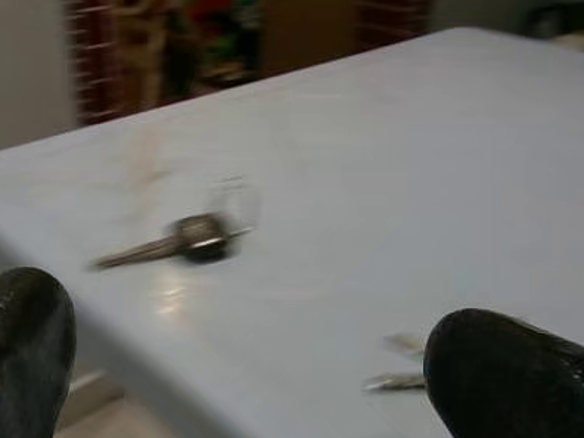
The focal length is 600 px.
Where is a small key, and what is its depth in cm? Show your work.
Position in the image: (199, 238)
Opposite edges: (100, 257), (231, 233)
Apparent size = √((231 − 100)² + (257 − 233)²) = 133 px
Actual size ≈ 7.3 cm
Depth = focal length × actual size ÷ apparent size = 600 × 7.3 ÷ 133 = 32.9 cm
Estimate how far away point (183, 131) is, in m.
0.494
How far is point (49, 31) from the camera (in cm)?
84.9
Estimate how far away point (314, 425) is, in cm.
23.0
